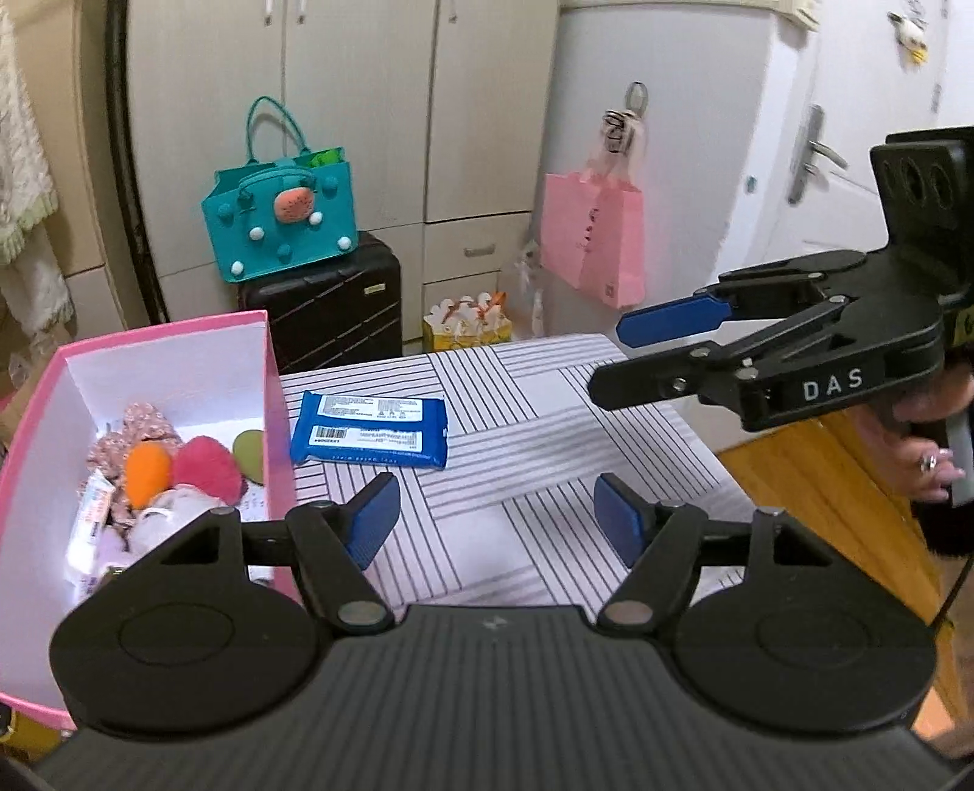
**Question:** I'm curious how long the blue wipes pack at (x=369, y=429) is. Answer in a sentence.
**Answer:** Tip to tip, the blue wipes pack at (x=369, y=429) measures about 12.4 cm.

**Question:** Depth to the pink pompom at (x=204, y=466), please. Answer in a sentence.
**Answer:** From where the picture was taken, the pink pompom at (x=204, y=466) is about 27.0 cm away.

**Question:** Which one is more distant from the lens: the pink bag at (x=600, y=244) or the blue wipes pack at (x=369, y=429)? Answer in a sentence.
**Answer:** Comparing how far the pink bag at (x=600, y=244) and the blue wipes pack at (x=369, y=429) are from the camera, the farther is the pink bag.

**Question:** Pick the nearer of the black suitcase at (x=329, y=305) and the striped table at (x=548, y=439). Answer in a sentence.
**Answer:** Comparing the black suitcase at (x=329, y=305) and the striped table at (x=548, y=439), the smaller distance from the camera belongs to the striped table.

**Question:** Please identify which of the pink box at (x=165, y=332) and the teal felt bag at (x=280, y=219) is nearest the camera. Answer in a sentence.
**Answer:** Between the pink box at (x=165, y=332) and the teal felt bag at (x=280, y=219), the one closer to the camera is the pink box.

